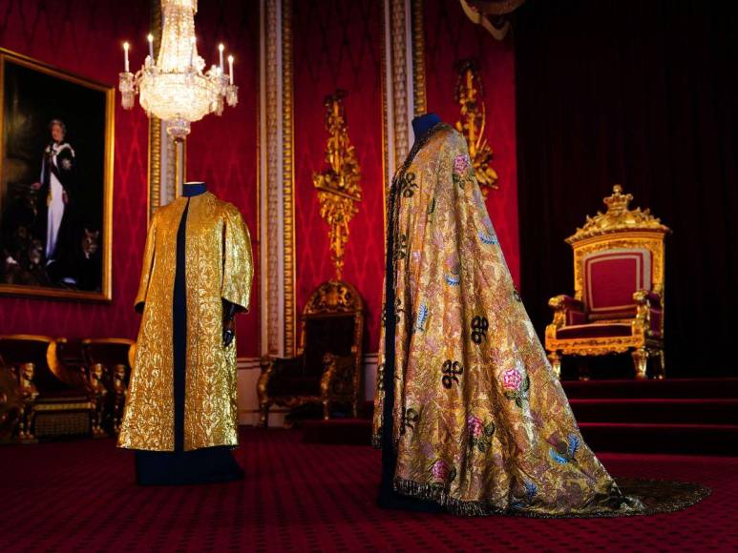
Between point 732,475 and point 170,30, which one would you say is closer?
point 732,475

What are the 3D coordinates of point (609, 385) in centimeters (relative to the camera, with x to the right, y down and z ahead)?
(152, 69, 525)

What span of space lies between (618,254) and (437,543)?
4.63 m

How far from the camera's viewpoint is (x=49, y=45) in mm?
6930

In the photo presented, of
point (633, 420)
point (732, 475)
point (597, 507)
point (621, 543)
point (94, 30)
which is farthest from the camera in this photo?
point (94, 30)

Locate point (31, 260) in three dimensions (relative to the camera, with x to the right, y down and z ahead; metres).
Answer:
(-2.69, -0.13, 6.64)

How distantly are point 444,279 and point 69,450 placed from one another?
360 centimetres

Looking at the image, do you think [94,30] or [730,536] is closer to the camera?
[730,536]

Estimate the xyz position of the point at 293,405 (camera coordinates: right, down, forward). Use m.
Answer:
(-0.65, 1.11, 7.14)

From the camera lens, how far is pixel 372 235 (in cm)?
762

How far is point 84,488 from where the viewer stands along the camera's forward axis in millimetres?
3467

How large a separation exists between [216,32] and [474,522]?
6684 mm

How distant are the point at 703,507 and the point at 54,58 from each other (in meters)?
6.24

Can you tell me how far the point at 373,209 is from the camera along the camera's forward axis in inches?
301

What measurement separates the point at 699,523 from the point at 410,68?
5.82m

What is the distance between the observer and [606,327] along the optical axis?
5.76 meters

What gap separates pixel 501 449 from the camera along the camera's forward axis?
2.55m

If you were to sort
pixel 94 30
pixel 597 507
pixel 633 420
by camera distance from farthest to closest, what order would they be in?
pixel 94 30 > pixel 633 420 > pixel 597 507

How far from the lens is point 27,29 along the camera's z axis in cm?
679

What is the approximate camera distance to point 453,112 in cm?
730

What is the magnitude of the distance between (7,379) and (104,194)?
6.42 ft

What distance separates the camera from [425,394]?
267 cm
